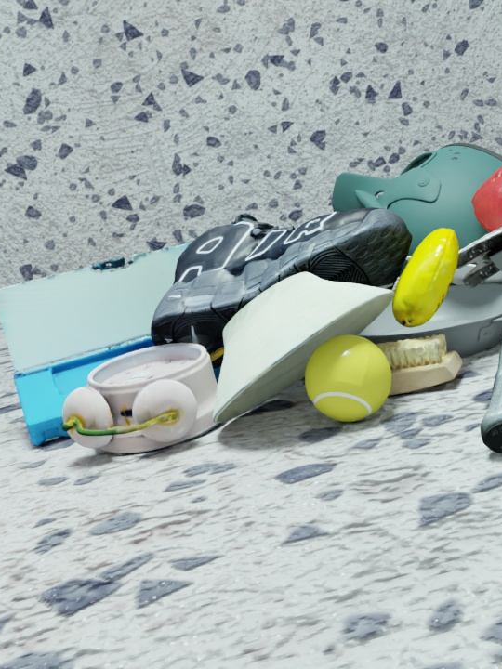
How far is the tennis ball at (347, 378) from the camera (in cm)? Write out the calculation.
Opposite edges: (304, 378), (391, 378)
True size parallel to the image plane ≈ 6.6 cm
Apparent size = 391 - 304 = 87 px
Focal length ≈ 850 px
Distance from the camera = focal length * true size / apparent size = 850 * 6.6 / 87 = 64.5 cm
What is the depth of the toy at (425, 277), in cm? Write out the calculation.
Opposite edges: (450, 228), (402, 325)
True size parallel to the image plane ≈ 9.3 cm
Apparent size = sqrt((450 - 402)^2 + (325 - 228)^2) = 108 px
Distance from the camera = focal length * true size / apparent size = 850 * 9.3 / 108 = 73.2 cm
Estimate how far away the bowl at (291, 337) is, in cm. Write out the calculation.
Opposite edges: (216, 423), (385, 288)
True size parallel to the image plane ≈ 17.5 cm
Apparent size = sqrt((385 - 216)^2 + (423 - 288)^2) = 216 px
Distance from the camera = focal length * true size / apparent size = 850 * 17.5 / 216 = 68.9 cm
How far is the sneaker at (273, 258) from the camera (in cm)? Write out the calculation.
Opposite edges: (151, 322), (406, 225)
True size parallel to the image plane ≈ 25.5 cm
Apparent size = sqrt((406 - 151)^2 + (322 - 225)^2) = 273 px
Distance from the camera = focal length * true size / apparent size = 850 * 25.5 / 273 = 79.4 cm
